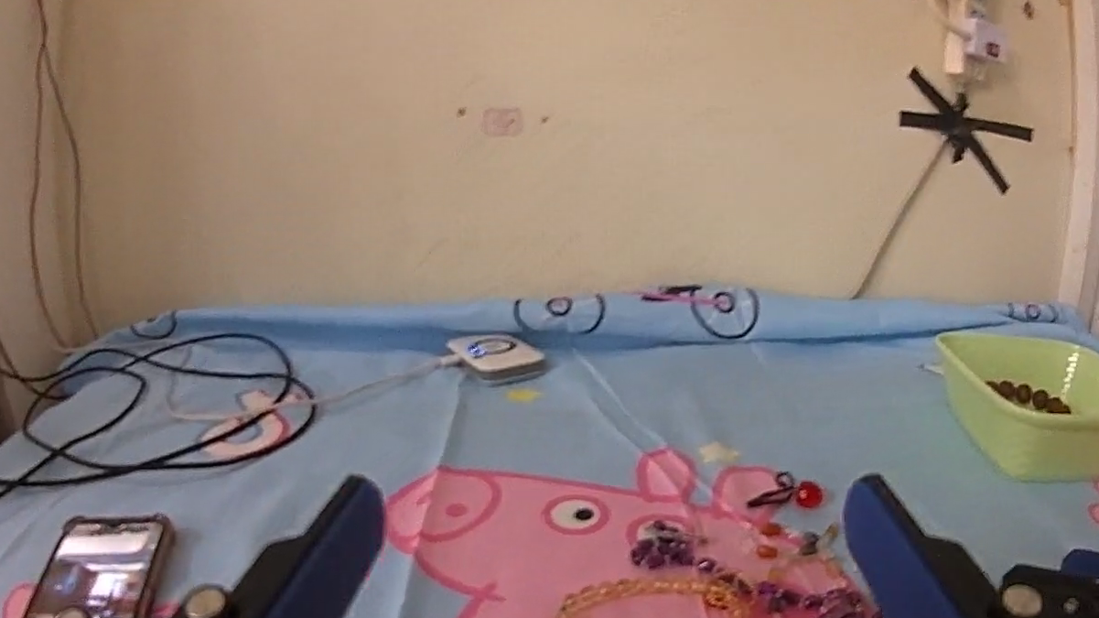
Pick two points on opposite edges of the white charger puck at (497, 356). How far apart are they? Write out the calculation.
True size ≈ 7.4 cm
Opposite edges: (454, 359), (542, 353)
Apparent size = √((542 − 454)² + (359 − 353)²) = 88 px
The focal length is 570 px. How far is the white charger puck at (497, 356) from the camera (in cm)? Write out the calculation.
Depth = focal length × true size / apparent size = 570 × 7.4 / 88 = 47.9 cm
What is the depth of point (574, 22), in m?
0.46
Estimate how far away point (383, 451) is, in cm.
32.1
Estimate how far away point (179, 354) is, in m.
0.43
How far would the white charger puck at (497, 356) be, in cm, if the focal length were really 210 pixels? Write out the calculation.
Depth = focal length × true size / apparent size = 210 × 7.4 / 88 = 17.7 cm
